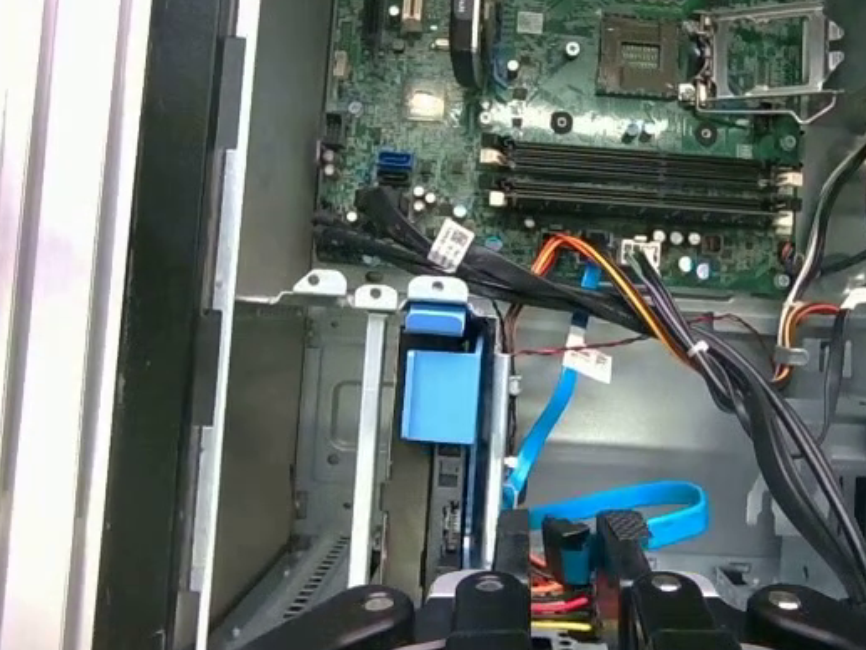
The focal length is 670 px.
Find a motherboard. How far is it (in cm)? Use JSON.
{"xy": [536, 76], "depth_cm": 34.1}
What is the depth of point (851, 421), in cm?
34.4
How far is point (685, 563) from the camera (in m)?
0.35
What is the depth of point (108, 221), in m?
0.35
